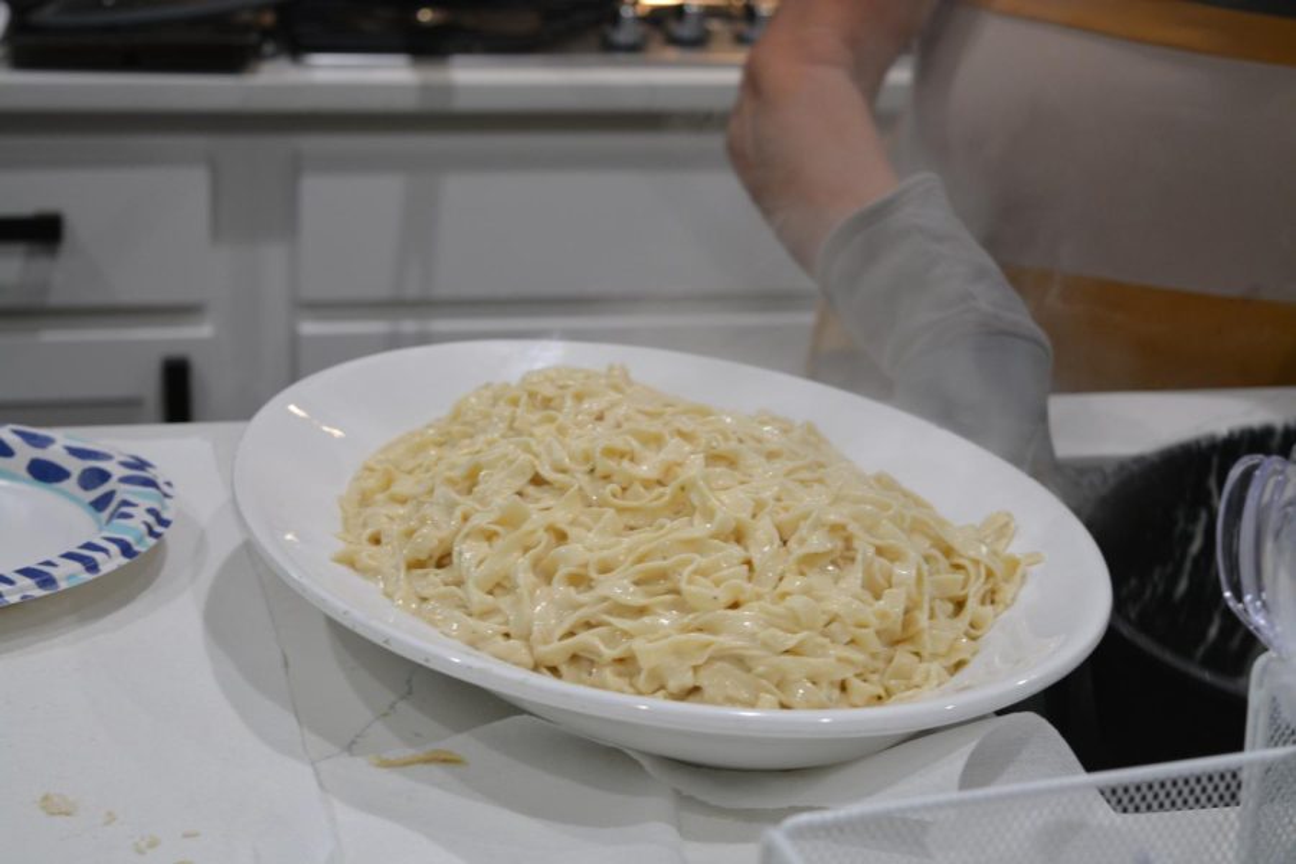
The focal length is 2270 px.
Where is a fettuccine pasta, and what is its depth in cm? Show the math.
Pixel: (671, 546)
Edges: (349, 488), (1000, 609)
Span in the image = √((1000 - 349)² + (609 - 488)²) = 662 px
Physical span ≈ 31.1 cm
Distance from the camera = focal length · physical span / span in the image = 2270 · 31.1 / 662 = 106.6 cm
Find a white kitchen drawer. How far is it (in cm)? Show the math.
Pixel: (532, 219)
Edges: (298, 215), (769, 232)
Span in the image = √((769 - 298)² + (232 - 215)²) = 471 px
Physical span ≈ 43.8 cm
Distance from the camera = focal length · physical span / span in the image = 2270 · 43.8 / 471 = 211.1 cm
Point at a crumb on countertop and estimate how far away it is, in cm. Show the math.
Pixel: (419, 759)
Edges: (370, 761), (462, 758)
Span in the image = √((462 - 370)² + (761 - 758)²) = 92 px
Physical span ≈ 4.0 cm
Distance from the camera = focal length · physical span / span in the image = 2270 · 4.0 / 92 = 98.7 cm
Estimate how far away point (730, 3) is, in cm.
227.0
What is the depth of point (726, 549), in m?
1.052
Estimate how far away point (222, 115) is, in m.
1.997
